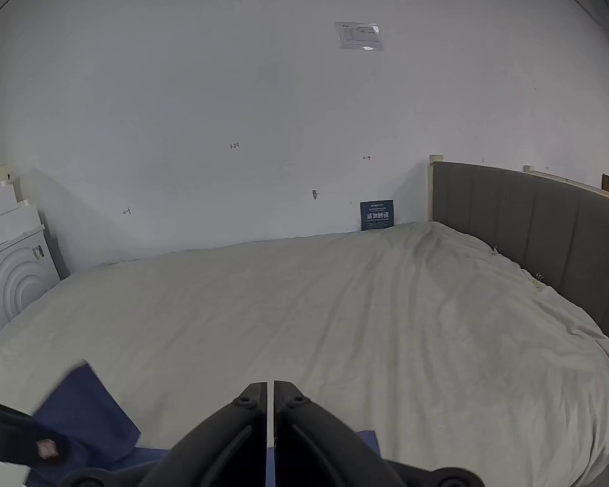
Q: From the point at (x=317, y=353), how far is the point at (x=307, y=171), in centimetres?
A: about 92.1 centimeters
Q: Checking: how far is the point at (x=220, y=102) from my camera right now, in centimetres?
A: about 105.0 centimeters
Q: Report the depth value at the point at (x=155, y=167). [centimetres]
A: about 109.8 centimeters
